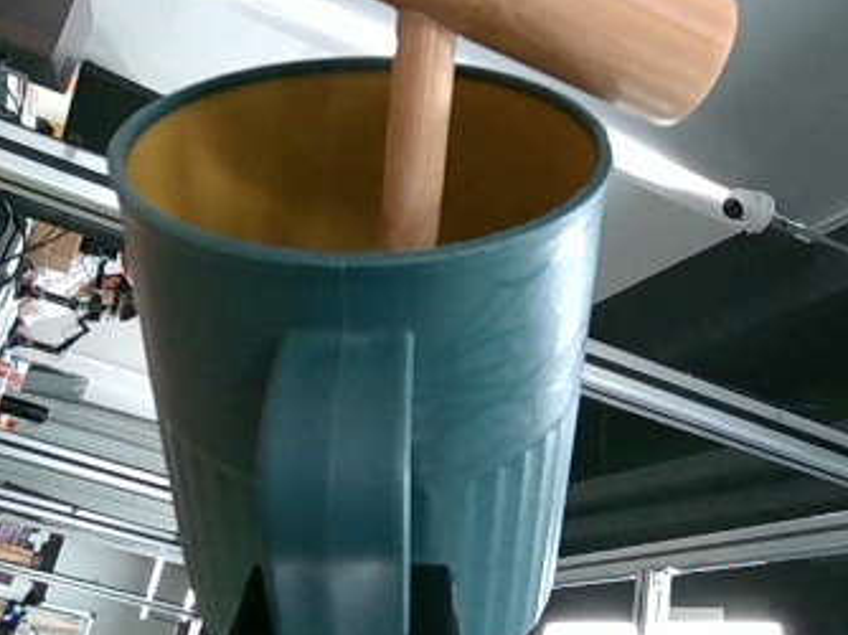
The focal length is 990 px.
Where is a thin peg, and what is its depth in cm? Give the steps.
Pixel: (417, 130)
Endpoints: (385, 129), (449, 135)
Size in the image = √((449 - 385)² + (135 - 129)²) = 64 px
True size ≈ 1.0 cm
Distance = focal length × true size / size in the image = 990 × 1.0 / 64 = 15.5 cm
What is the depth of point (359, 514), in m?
0.114
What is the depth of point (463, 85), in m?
0.187
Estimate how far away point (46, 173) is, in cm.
74.6
